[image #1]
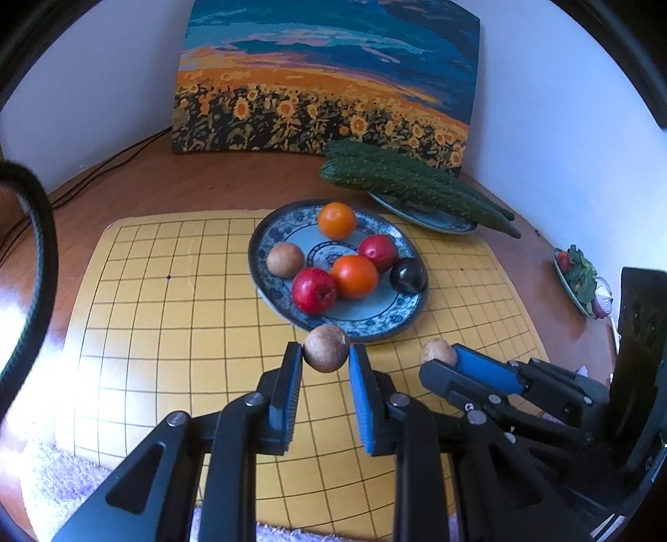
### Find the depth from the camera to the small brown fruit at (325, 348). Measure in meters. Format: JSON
{"answer_m": 0.11}

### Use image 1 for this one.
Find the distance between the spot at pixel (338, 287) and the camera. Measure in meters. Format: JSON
{"answer_m": 0.18}

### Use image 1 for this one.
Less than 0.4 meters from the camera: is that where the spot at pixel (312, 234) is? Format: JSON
{"answer": true}

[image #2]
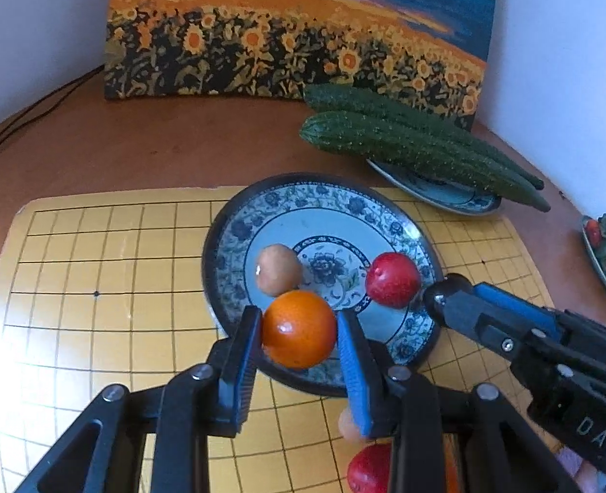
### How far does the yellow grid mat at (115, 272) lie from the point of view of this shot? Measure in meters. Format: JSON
{"answer_m": 0.15}

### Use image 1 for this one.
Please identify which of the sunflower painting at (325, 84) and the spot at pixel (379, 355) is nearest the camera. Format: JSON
{"answer": "spot at pixel (379, 355)"}

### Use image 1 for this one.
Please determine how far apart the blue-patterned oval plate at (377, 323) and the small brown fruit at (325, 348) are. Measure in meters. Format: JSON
{"answer_m": 0.08}

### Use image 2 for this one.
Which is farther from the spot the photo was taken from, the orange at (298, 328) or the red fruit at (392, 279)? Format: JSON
{"answer": "red fruit"}

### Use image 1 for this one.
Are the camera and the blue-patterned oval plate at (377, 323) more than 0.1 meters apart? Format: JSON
{"answer": true}

